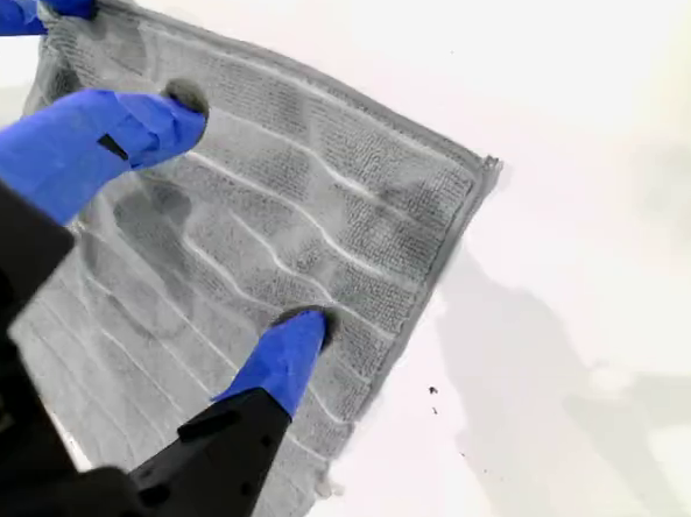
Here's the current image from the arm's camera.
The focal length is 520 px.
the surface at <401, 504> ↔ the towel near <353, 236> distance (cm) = 11.9
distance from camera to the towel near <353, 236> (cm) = 20.7
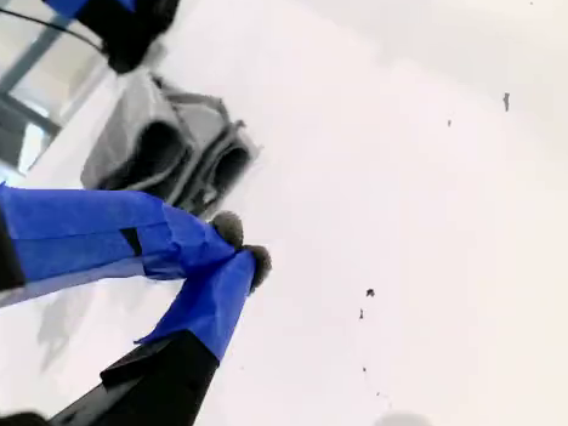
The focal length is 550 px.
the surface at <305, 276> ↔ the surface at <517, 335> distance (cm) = 9.5
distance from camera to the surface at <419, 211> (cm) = 20.6
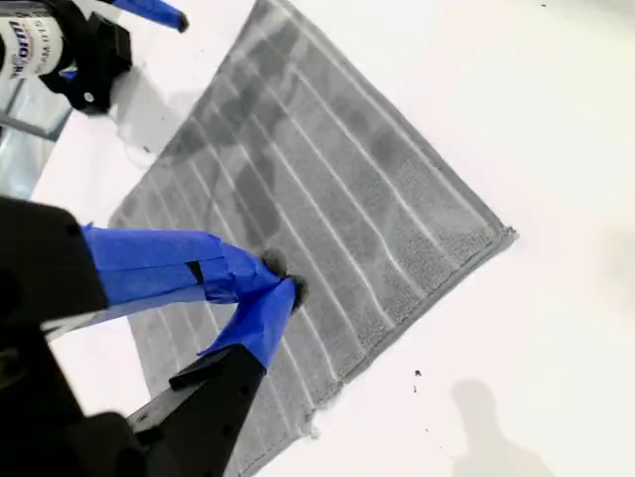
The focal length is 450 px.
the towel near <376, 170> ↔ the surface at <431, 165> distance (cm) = 3.7
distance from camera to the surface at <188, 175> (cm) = 41.0
